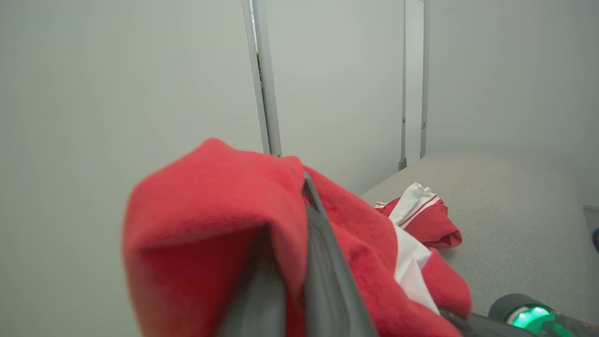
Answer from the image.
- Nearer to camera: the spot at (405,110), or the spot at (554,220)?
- the spot at (554,220)
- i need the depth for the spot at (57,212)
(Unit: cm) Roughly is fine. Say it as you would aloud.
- forty-four centimetres
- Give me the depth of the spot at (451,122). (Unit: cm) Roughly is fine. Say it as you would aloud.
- one hundred eighteen centimetres
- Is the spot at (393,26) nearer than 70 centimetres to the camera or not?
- no
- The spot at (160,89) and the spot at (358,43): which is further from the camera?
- the spot at (358,43)
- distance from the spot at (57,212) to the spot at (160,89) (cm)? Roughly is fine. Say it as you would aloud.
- thirty-three centimetres
